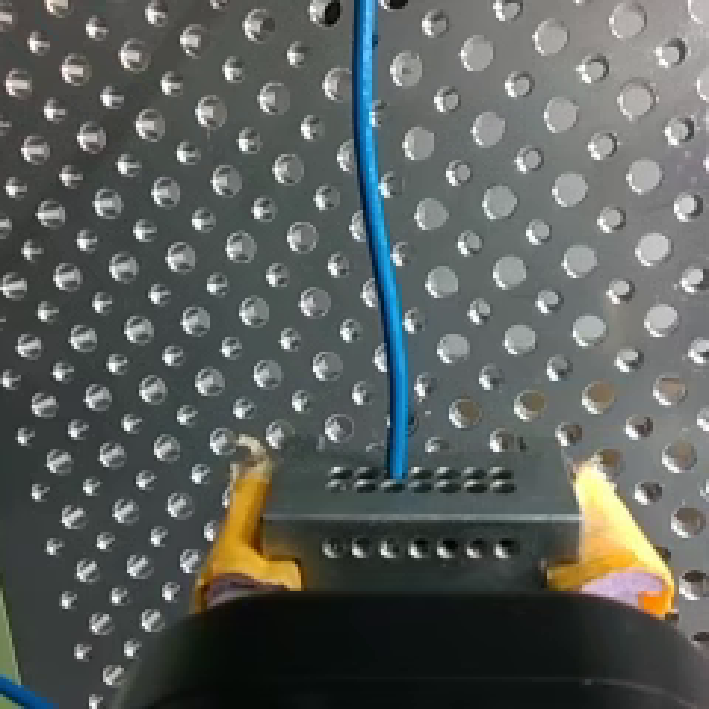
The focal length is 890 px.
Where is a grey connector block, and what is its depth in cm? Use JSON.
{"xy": [465, 527], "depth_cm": 11.4}
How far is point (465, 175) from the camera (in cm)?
25.3
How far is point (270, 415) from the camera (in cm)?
28.2
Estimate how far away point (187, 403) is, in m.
0.29
